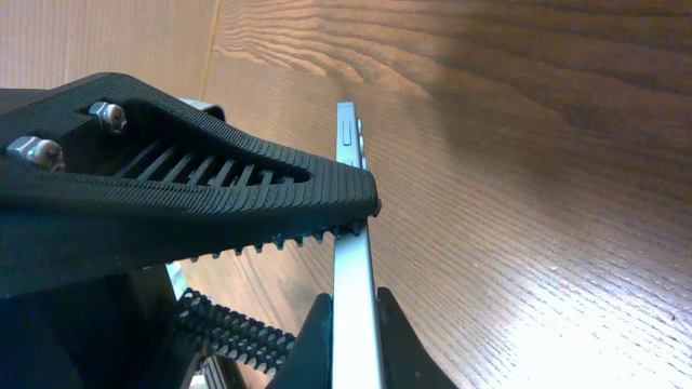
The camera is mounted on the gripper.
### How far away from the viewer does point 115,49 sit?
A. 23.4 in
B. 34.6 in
A

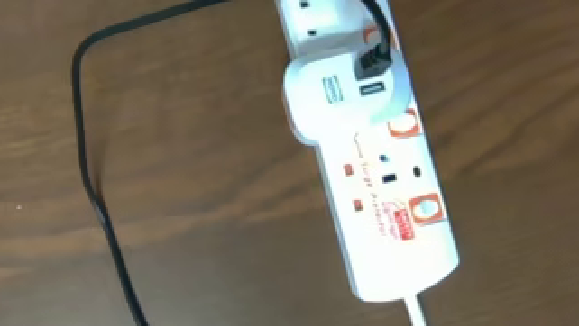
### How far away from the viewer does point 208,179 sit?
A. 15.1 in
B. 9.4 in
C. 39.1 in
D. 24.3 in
A

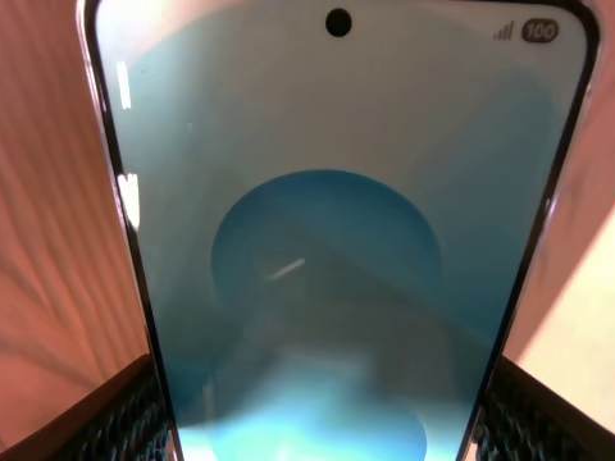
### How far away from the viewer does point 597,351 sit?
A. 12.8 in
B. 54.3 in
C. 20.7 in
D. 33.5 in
C

